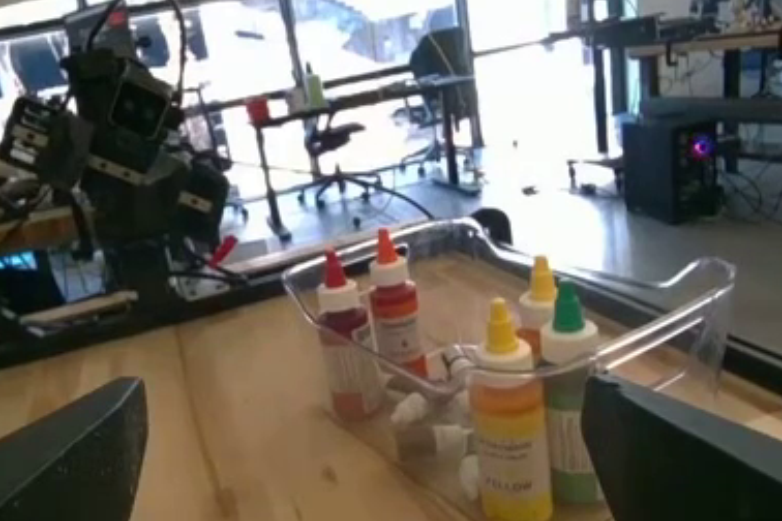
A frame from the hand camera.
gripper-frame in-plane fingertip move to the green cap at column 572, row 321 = Right: 11.5 cm, then down: 7.1 cm
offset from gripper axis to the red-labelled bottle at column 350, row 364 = Right: 1.2 cm, then down: 15.4 cm
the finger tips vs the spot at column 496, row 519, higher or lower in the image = Higher
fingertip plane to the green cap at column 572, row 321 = 21.3 cm
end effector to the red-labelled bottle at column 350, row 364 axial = 33.6 cm
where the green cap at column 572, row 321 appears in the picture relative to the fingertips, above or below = Above
